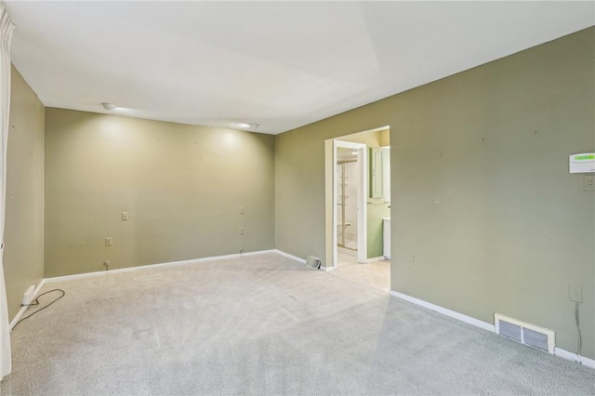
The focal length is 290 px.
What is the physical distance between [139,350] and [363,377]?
1.76 meters

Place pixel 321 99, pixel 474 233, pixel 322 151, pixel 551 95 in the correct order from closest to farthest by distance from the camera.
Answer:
pixel 551 95
pixel 474 233
pixel 321 99
pixel 322 151

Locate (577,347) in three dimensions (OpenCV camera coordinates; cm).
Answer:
(213, 113, 220)

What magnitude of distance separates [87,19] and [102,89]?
1596 mm

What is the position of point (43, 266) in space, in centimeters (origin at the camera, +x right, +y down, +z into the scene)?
(-355, 95, 404)

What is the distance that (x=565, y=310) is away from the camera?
2260 millimetres

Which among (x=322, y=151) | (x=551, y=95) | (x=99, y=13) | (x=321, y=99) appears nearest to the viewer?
(x=99, y=13)

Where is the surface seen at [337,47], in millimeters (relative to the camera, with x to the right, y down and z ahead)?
(336, -1247, 2408)

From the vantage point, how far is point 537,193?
7.86 feet

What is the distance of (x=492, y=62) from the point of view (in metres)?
2.66

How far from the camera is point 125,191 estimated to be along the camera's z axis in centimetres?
463

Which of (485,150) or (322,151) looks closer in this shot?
(485,150)

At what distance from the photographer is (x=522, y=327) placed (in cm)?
246

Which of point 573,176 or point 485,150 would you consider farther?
point 485,150

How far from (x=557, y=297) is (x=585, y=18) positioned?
81.2 inches

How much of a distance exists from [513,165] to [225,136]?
177 inches

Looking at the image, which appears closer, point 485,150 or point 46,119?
point 485,150

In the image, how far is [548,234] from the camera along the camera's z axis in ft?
7.69

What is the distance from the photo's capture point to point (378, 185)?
17.9 ft

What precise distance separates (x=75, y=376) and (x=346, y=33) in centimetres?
314

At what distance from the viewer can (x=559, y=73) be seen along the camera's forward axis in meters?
2.28

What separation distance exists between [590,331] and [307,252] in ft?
11.9

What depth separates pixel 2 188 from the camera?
6.38ft
